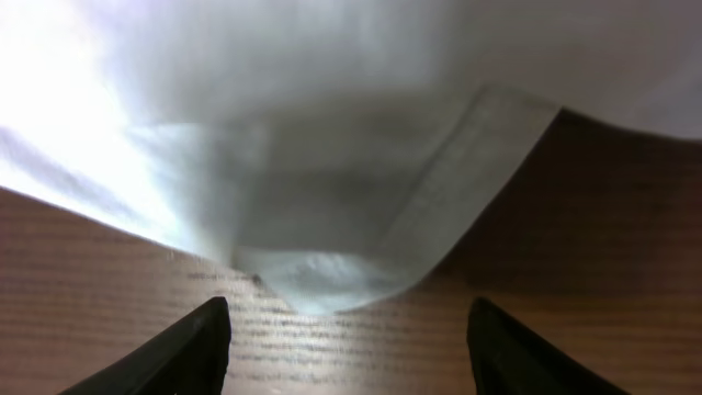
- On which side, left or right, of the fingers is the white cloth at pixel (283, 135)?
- Left.
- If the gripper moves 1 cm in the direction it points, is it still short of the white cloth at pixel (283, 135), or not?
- Yep.
